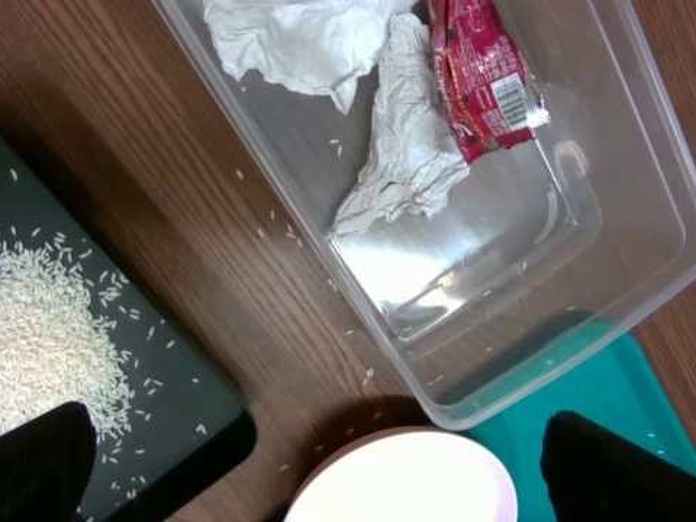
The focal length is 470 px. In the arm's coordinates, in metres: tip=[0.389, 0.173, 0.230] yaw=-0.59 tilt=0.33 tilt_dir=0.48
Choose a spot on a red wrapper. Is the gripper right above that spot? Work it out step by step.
Red wrapper: pixel (482, 71)
Going straight down, the gripper lands at: (264, 253)
Gap right in the picture ≈ 0.130 m
Gap up in the picture ≈ 0.116 m
Picture right, in the arm's axes = (cos(yaw), sin(yaw)) = (cos(-0.59), sin(-0.59)) = (0.831, -0.556)
Picture up, in the arm's axes = (-sin(yaw), cos(yaw)) = (0.556, 0.831)
Move = gap right × picture right + gap up × picture up = 0.130 × (0.831, -0.556) + 0.116 × (0.556, 0.831) = (0.173, 0.024) m
New position = tip + move = (0.389, 0.173) + (0.173, 0.024) = (0.562, 0.197) m
Length of the move = √(0.173² + 0.024²) = 0.175 m
Lined up (within 0.02 m)? 0.175 ≥ 0.02, so no
